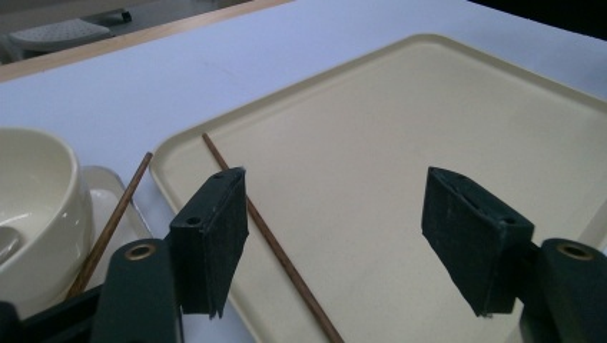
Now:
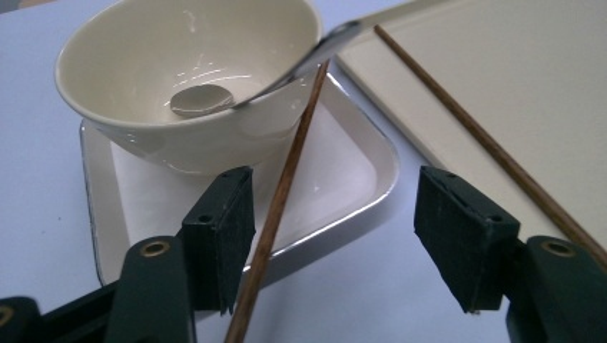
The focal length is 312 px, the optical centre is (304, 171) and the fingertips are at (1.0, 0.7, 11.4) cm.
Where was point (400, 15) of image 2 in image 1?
[229, 120]
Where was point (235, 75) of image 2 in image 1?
[15, 216]
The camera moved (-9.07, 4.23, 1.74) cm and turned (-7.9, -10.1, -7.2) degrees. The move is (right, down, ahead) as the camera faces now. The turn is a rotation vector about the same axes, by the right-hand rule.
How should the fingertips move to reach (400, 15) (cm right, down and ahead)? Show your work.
Match in image 1: (229, 120)
Lens distortion: small
With the camera's turn undone = (229, 120) rotated by (7.9, 10.1, 7.2) degrees = (293, 71)
Shift in x = 293 - 400 = -107 px
Pixels from centre = 293 - 304 = -11 px
Depth = (focal length * move right - pixels from centre * move ahead) / shift = (312 * (-9.07) - (-11) * 1.74) / (-107) = (-2829.84 - (-19.14)) / (-107) = -2810.7 / (-107) = 26.3 cm
Right of the camera ≈ 8.2 cm
Down from the camera ≈ -13.4 cm
From the fingertips = (right, down, depth) - fingertips = (8.2, -13.4, 26.3) - (1.0, 0.7, 11.4) = (7.2, -14.1, 14.9) cm
If I closed now, would that point be between the fingertips? no
